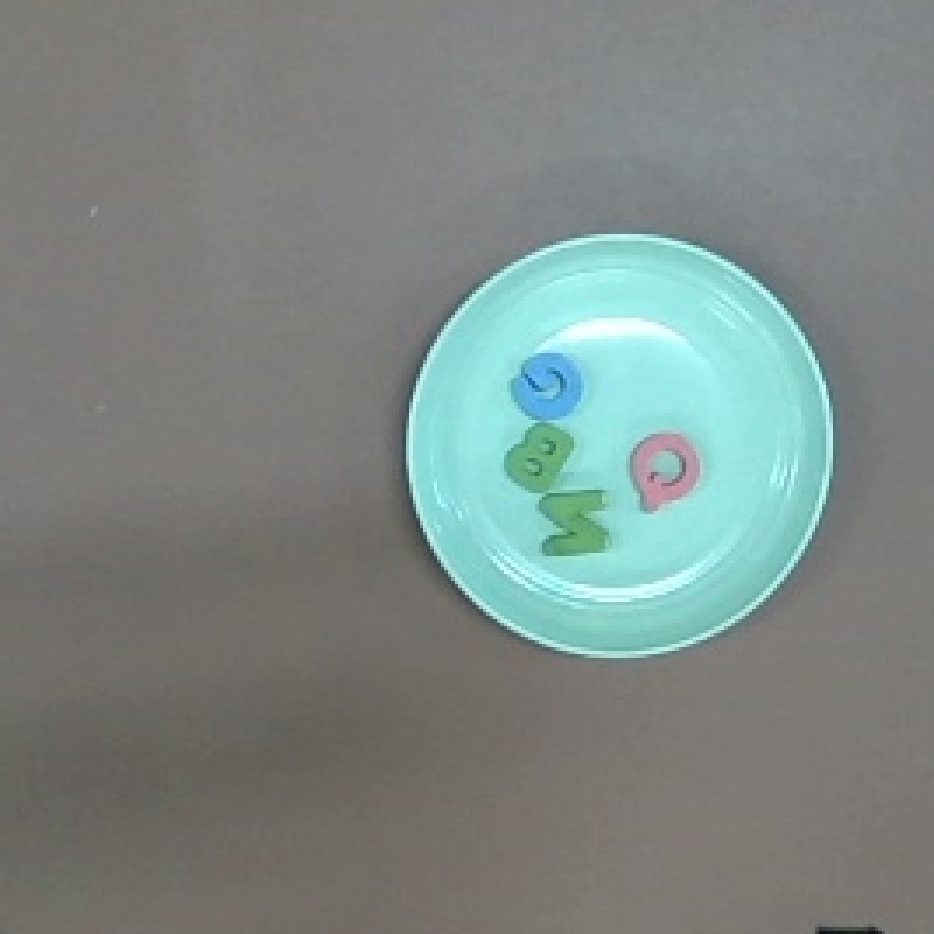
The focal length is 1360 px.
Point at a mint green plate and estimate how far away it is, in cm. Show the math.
Pixel: (617, 432)
Edge pixels: (407, 446), (830, 446)
Size in pixels = 830 − 407 = 423 px
Real size ≈ 19.7 cm
Distance from the camera = focal length × real size / size in pixels = 1360 × 19.7 / 423 = 63.3 cm
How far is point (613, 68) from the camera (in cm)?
62.8
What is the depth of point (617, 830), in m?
0.68
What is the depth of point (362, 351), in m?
0.64
